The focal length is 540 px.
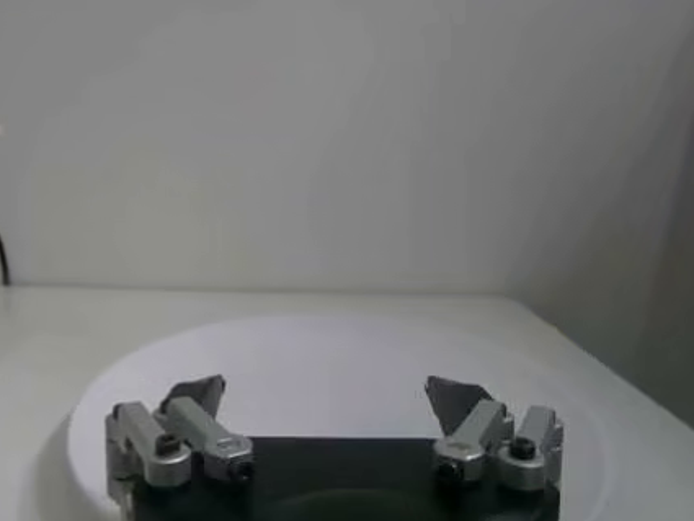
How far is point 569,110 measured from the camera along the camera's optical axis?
0.653m

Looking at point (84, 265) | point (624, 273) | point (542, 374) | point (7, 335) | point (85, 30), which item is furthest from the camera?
point (624, 273)

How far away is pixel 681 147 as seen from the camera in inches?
26.77

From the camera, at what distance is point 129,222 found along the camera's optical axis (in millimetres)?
634

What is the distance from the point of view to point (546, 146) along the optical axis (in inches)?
26.03

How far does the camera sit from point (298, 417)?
1.221ft

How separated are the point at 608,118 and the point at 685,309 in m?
0.278

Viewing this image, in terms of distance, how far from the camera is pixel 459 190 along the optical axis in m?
0.664

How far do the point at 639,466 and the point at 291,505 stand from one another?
0.292 metres

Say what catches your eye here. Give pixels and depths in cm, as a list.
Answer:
- plate (312, 366): 45.0 cm

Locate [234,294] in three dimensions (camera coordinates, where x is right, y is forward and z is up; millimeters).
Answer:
(-140, 649, -42)

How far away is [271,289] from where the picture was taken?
67.1cm

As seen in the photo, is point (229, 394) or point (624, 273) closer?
point (229, 394)

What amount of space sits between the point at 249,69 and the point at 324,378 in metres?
0.368

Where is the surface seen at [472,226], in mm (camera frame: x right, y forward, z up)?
(153, 677, 42)

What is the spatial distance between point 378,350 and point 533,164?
341 millimetres

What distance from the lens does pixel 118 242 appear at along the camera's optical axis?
2.092ft

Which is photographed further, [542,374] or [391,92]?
[391,92]
